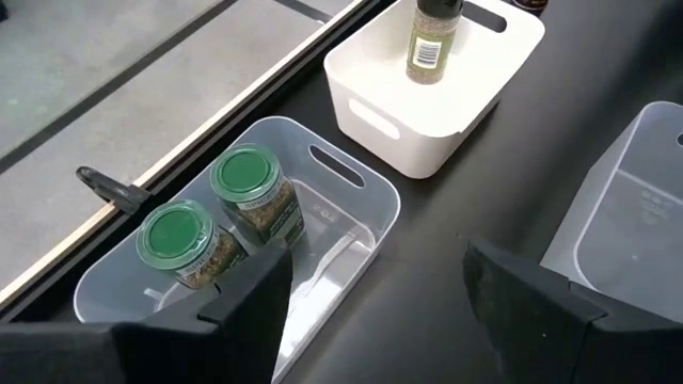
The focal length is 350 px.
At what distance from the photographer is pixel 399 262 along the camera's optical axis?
1.033 feet

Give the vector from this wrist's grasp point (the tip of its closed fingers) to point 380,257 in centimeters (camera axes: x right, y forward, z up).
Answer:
(2.3, 20.8, -3.8)

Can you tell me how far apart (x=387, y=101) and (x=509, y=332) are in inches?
13.56

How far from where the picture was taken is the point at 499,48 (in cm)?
37.5

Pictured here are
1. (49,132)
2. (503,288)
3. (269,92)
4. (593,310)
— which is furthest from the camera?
(49,132)

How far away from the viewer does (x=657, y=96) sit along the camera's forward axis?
0.402m

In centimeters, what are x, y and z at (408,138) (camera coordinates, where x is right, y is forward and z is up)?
(5.4, 29.4, 4.9)

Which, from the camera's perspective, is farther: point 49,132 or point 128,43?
point 128,43

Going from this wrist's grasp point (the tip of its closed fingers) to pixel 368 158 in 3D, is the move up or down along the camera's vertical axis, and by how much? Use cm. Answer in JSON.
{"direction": "up", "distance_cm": 5.8}

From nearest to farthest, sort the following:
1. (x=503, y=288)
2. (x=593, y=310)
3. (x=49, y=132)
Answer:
(x=593, y=310), (x=503, y=288), (x=49, y=132)

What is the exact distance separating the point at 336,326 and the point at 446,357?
0.092 meters

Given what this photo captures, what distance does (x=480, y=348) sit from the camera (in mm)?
279

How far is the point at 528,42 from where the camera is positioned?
345 mm

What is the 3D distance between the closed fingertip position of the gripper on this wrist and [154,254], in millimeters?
150

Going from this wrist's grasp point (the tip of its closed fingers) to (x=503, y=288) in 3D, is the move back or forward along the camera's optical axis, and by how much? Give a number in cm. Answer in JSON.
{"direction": "back", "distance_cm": 2.7}

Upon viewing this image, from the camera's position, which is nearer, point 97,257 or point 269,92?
point 97,257

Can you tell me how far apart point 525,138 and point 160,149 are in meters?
1.404

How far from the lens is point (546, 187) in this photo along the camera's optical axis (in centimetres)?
34.9

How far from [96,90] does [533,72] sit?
1827 mm

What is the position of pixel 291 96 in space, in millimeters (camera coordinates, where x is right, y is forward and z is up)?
(-63, 412, 118)

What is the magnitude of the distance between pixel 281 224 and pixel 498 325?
0.198m

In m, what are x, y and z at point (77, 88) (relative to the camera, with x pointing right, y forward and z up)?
(-1.244, 1.587, 0.499)

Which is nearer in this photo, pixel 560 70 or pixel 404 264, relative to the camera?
pixel 404 264

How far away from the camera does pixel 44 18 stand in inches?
71.93

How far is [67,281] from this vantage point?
29.7 centimetres

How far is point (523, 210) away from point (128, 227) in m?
0.378

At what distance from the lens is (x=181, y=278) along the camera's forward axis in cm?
21.0
